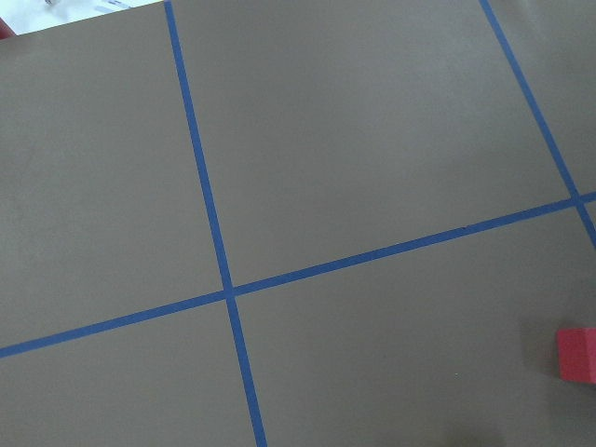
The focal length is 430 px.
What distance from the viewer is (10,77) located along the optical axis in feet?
1.80

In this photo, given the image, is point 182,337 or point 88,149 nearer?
point 182,337

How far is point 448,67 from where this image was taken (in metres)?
0.54

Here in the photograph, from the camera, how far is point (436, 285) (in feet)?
1.53

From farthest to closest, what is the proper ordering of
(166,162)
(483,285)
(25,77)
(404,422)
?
(25,77) > (166,162) > (483,285) > (404,422)

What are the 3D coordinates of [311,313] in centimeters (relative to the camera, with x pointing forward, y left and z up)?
(46.1, -1.4, -9.4)

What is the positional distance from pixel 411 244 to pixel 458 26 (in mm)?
296

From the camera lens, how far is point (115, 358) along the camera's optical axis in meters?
0.45

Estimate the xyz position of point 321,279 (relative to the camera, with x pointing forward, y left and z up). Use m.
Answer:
(0.470, -0.026, -0.059)

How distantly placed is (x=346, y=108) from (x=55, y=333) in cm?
41.5

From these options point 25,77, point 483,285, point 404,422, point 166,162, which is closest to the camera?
point 404,422

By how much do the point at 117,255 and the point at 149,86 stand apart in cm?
21.6

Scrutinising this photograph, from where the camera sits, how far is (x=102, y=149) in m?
0.52

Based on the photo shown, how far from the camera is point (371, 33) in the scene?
0.55 m

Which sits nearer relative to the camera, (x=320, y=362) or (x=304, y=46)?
(x=320, y=362)

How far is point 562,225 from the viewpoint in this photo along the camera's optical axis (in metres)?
0.48

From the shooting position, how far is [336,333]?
0.46 metres

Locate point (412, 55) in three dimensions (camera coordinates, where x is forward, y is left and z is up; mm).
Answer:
(542, -143, 213)

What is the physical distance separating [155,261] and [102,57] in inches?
11.06

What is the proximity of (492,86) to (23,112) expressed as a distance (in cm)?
57.9

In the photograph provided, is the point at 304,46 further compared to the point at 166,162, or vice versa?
the point at 304,46

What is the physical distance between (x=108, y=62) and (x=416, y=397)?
538 millimetres

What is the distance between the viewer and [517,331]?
1.478ft
